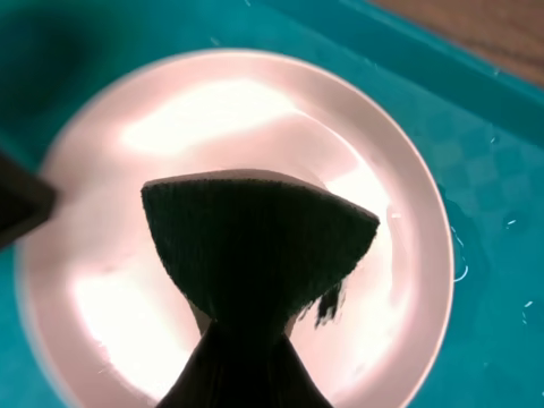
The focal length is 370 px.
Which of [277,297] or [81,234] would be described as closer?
[277,297]

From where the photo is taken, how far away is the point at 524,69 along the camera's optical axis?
17.9 cm

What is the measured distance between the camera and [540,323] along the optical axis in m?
0.18

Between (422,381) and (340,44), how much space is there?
6.50 inches

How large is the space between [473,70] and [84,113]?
0.593 feet

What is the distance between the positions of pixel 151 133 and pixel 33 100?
0.06 metres

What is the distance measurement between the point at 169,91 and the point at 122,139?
3.3 centimetres

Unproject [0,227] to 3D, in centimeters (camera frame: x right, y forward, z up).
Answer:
(-10.1, 12.9, -0.9)

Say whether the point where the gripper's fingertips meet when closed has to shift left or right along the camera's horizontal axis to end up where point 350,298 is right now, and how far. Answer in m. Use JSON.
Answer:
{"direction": "right", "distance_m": 0.045}

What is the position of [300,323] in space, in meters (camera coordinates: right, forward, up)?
(0.014, 0.182, -0.058)

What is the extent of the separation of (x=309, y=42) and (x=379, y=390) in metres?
0.17

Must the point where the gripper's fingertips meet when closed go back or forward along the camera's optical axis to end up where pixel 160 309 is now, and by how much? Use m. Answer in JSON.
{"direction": "forward", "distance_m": 0.086}

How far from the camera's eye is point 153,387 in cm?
18.2

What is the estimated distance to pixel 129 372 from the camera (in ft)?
0.59

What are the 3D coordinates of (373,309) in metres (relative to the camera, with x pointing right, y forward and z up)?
(0.048, 0.181, -0.051)

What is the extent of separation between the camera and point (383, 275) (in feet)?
0.59

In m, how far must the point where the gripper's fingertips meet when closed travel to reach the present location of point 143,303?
0.10

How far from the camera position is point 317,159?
0.18m

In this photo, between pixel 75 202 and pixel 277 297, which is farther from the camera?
pixel 75 202

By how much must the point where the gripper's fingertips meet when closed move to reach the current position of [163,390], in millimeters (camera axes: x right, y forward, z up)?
(-47, 87, -60)

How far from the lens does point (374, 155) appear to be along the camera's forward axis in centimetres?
17.5

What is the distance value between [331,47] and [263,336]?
0.15 metres

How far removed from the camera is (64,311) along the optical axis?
6.95 inches

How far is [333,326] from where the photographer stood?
18.1 centimetres
